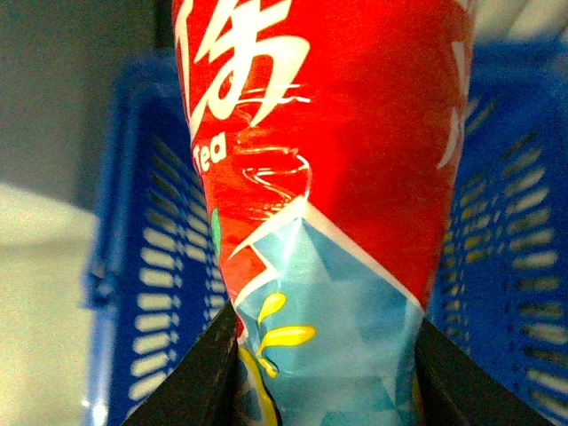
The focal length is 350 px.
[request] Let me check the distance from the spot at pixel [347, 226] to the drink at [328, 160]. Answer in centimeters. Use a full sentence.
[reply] From the spot at pixel [347, 226] to the drink at [328, 160] it is 1.2 cm.
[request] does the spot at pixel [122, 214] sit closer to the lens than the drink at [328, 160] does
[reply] no
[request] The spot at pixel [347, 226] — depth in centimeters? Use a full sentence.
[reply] From the lens, the spot at pixel [347, 226] is about 6.1 cm away.
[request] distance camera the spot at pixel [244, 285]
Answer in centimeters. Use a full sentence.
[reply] The camera's distance to the spot at pixel [244, 285] comes out to 6.7 cm.
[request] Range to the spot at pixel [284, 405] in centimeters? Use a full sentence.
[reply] From the lens, the spot at pixel [284, 405] is about 6.3 cm away.
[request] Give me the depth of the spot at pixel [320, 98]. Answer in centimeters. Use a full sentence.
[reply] The spot at pixel [320, 98] appears at a camera distance of 6.1 cm.
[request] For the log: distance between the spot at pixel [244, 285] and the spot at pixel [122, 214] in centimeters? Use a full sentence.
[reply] The straight-line distance between the spot at pixel [244, 285] and the spot at pixel [122, 214] is 20.7 cm.
